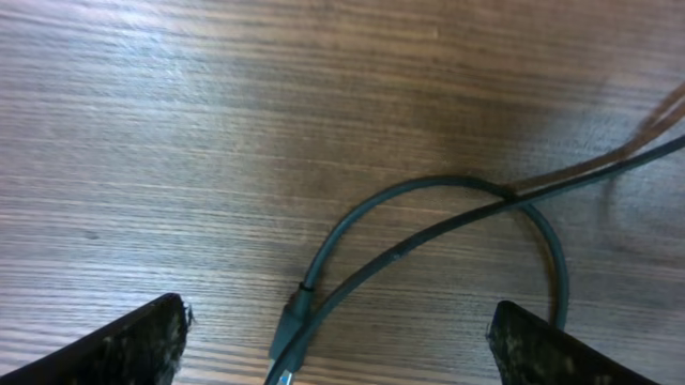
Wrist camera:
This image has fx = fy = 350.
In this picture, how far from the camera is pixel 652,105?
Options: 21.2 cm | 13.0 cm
13.0 cm

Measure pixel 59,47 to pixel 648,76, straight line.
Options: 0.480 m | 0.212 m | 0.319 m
0.212 m

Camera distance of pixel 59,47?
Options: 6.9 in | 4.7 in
4.7 in

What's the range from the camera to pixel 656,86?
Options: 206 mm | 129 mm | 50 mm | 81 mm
129 mm

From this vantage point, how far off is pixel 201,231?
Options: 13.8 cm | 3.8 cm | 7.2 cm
13.8 cm

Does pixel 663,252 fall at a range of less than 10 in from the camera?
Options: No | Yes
Yes

